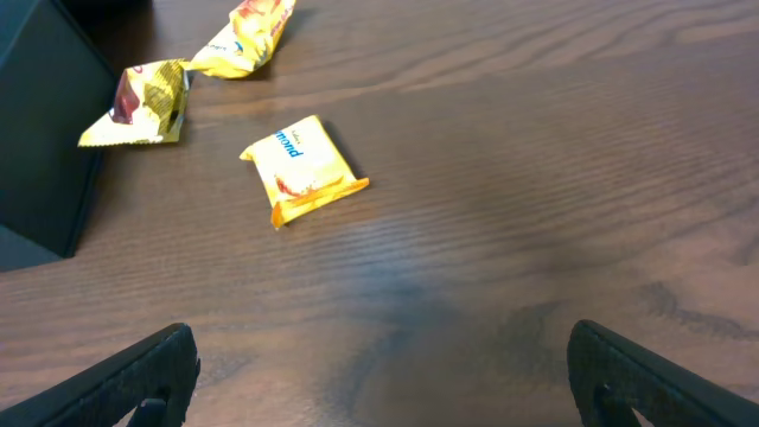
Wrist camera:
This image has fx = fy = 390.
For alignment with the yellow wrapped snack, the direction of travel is left.
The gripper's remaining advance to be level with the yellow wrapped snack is 15 cm.
